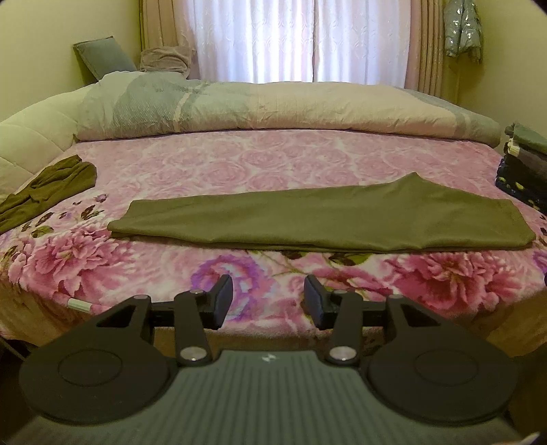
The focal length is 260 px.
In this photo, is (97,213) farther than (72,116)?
No

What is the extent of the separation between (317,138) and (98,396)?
805mm

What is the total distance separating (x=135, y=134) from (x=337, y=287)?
2.971 ft

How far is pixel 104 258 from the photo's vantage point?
0.336 meters

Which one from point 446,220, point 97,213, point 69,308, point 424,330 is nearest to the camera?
point 424,330

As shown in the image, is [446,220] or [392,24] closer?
[446,220]

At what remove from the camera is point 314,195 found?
44.8 cm

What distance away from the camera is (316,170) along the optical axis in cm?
57.7

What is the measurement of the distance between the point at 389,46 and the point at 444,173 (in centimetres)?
159.2

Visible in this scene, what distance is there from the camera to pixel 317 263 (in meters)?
0.332

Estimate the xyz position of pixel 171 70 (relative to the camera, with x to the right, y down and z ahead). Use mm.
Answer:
(-704, -1074, 1528)

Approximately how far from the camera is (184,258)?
0.342 m

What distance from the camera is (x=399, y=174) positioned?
56.0 cm

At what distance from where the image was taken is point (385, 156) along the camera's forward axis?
0.650 meters

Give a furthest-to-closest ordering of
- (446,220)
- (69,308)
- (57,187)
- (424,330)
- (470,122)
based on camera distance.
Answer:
(470,122) → (57,187) → (446,220) → (69,308) → (424,330)

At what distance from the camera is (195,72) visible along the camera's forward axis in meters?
1.675

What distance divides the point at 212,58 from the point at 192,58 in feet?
0.494

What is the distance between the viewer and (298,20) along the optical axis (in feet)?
4.745

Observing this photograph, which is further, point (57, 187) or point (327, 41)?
point (327, 41)

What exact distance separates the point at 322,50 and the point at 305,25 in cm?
23.6

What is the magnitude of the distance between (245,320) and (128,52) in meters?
2.031

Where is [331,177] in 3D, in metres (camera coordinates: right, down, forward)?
(0.137, -0.089, 0.543)

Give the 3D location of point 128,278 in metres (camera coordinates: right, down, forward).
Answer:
(-0.194, 0.082, 0.307)
